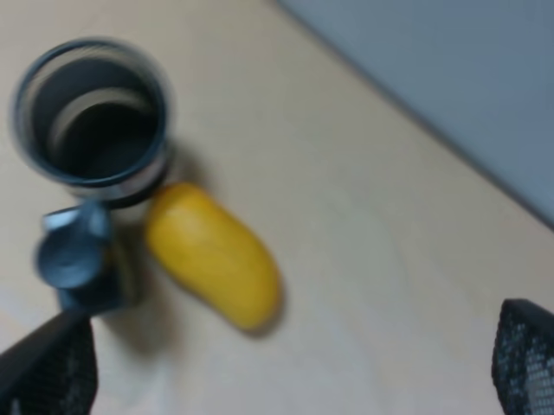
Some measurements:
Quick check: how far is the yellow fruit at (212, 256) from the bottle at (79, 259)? about 9.2 centimeters
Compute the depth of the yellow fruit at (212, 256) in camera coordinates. about 34.6 centimeters
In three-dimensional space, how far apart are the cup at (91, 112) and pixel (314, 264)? about 19.9 centimeters
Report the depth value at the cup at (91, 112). about 37.0 centimeters
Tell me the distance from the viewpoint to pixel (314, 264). about 41.6 centimeters
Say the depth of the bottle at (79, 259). about 27.6 centimeters
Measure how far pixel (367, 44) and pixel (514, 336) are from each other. about 38.2 centimeters
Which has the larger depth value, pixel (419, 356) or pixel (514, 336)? pixel (419, 356)
